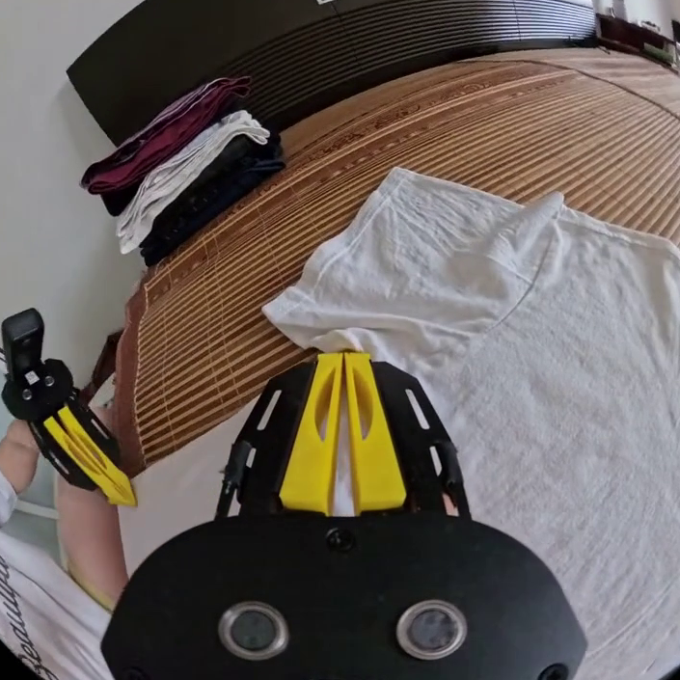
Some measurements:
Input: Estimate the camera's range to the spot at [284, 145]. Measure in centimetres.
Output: 48.5 cm or so.
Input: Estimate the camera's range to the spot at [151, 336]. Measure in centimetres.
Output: 30.1 cm or so.
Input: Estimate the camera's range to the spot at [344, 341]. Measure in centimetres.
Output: 18.0 cm or so.
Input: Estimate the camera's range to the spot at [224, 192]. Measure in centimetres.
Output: 38.3 cm or so.
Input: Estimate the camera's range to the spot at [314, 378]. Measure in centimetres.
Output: 9.9 cm or so.
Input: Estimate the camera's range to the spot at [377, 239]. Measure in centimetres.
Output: 21.6 cm or so.
